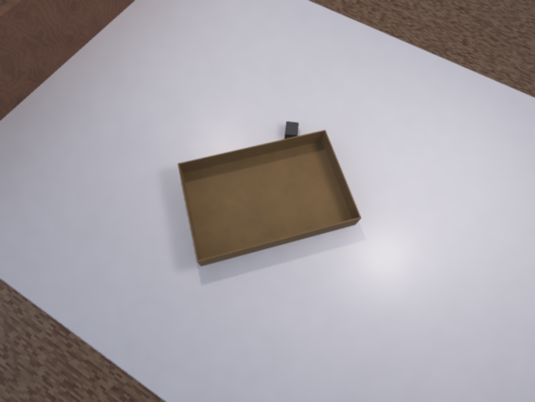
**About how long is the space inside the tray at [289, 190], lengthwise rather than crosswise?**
34.1 cm

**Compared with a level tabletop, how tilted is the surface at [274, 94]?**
0°

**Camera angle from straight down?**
22°

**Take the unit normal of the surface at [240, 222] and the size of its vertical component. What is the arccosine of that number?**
0°

